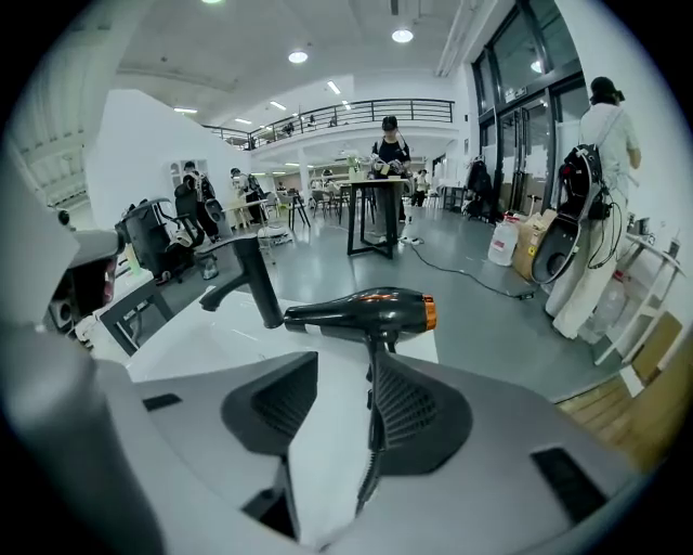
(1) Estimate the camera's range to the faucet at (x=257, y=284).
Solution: Roughly 0.8 feet.
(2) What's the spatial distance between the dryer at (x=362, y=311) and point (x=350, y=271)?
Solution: ~4.0 feet
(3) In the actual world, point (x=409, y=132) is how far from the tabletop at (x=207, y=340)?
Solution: I'd say 20.1 feet.
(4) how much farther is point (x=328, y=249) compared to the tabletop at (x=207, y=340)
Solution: The gap is 5.5 feet.
